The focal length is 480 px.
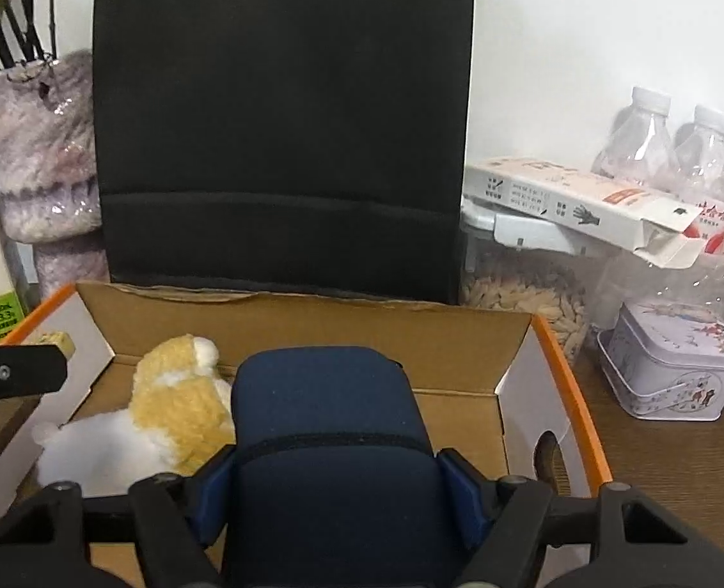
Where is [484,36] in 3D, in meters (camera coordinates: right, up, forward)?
(0.097, 0.205, 0.327)

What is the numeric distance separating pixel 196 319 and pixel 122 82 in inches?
6.89

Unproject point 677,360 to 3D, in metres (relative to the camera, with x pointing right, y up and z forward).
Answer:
(0.221, -0.040, 0.277)

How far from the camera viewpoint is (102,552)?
0.597ft

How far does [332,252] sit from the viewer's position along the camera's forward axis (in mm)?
304

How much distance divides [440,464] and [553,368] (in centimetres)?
14.9

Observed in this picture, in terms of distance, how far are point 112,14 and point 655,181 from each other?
1.370 ft

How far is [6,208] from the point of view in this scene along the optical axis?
0.305 meters

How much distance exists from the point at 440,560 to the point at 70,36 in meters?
0.509

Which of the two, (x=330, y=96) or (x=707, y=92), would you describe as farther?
(x=707, y=92)

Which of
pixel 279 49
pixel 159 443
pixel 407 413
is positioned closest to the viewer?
pixel 407 413

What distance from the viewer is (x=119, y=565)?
17.7 cm

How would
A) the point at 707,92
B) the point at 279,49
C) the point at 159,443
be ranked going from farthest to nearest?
the point at 707,92 > the point at 279,49 > the point at 159,443

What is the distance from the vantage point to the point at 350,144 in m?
0.270

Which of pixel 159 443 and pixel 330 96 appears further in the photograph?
pixel 330 96

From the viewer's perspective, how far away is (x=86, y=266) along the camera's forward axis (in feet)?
1.159

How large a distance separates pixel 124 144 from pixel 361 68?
170mm

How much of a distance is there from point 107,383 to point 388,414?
0.857 feet

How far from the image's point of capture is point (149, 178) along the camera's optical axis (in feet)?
0.983

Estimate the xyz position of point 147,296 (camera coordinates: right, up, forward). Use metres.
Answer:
(-0.148, 0.000, 0.305)

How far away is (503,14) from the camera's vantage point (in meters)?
0.316

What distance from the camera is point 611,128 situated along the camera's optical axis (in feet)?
1.125
